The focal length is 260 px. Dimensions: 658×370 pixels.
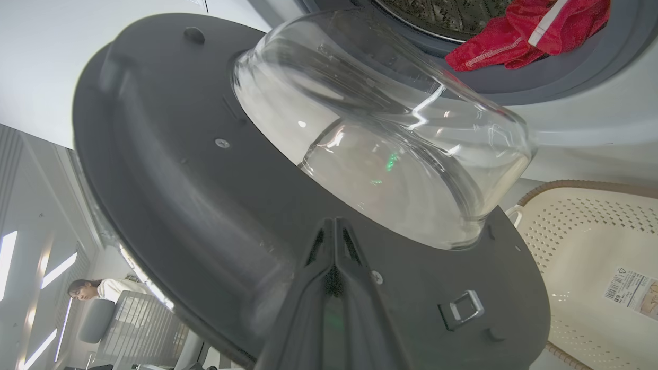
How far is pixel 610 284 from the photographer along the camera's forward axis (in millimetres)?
423

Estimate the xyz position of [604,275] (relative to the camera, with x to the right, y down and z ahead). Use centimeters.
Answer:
(47.3, 15.5, 43.4)

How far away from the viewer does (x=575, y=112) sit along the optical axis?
0.305 metres

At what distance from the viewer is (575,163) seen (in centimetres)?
39.7

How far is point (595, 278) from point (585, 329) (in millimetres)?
100

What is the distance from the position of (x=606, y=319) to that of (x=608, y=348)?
2.47 inches

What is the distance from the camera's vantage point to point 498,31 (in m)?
0.366

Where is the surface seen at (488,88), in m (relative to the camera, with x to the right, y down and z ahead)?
(0.227, -0.137, 0.369)

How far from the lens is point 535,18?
33.2 centimetres

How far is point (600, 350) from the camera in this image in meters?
0.353

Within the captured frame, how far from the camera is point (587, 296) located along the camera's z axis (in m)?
0.440

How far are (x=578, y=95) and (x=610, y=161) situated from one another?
0.449 ft

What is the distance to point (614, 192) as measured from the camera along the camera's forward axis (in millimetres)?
361

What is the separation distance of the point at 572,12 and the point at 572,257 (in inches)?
14.95

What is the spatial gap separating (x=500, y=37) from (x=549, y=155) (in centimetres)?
20.4

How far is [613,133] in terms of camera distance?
298mm

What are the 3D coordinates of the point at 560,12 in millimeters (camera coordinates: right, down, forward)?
(275, -204, 296)
